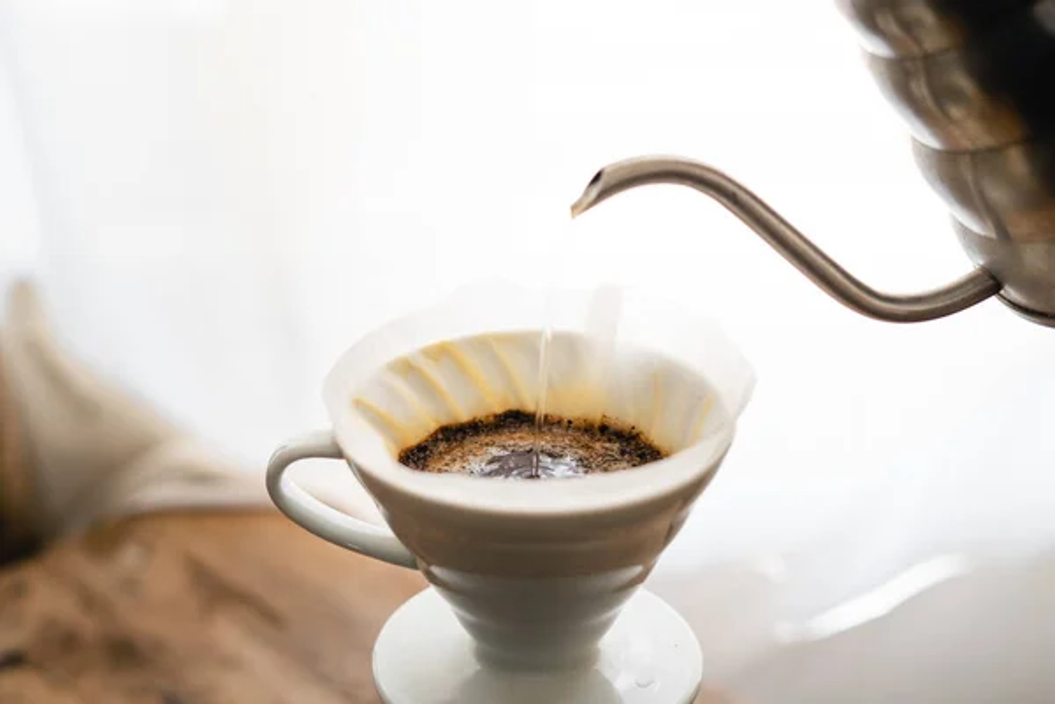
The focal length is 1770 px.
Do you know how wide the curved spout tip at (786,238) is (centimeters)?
0.8

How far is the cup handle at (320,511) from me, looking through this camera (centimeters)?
51.6

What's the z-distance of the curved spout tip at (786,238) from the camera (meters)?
0.476

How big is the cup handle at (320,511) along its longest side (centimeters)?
5.3

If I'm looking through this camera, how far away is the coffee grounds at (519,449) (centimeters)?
51.7

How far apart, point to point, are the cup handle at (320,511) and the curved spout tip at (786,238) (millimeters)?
157

